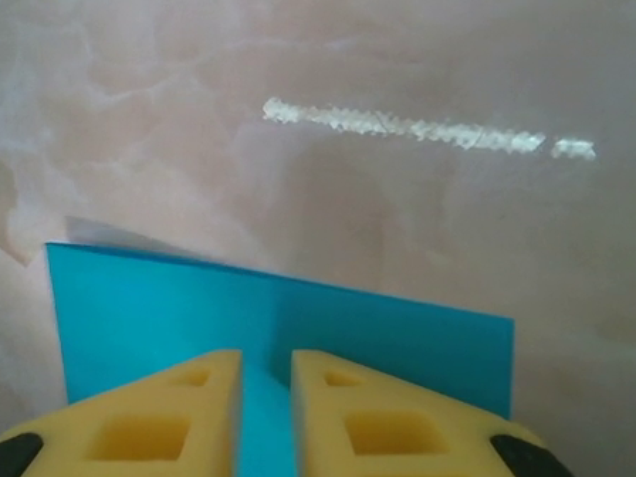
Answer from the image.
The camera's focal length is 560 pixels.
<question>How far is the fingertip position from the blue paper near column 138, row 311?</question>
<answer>35 mm.</answer>
